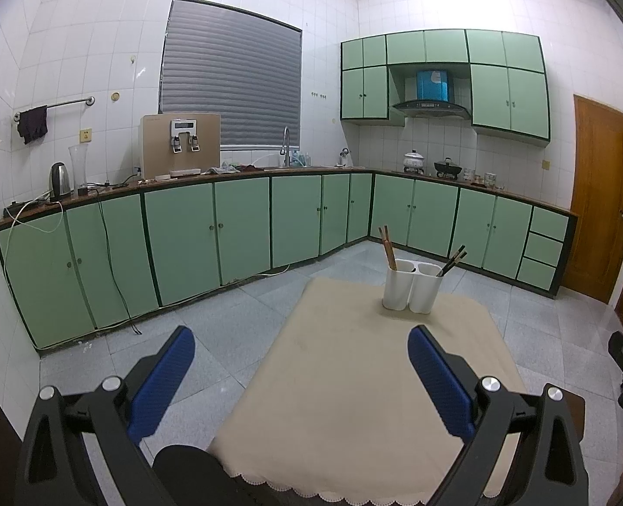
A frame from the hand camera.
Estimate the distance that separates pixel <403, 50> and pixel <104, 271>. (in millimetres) 3257
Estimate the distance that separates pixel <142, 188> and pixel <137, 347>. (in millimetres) 847
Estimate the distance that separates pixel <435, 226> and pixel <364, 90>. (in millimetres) 1722
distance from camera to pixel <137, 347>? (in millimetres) 1134
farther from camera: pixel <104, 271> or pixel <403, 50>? pixel <403, 50>
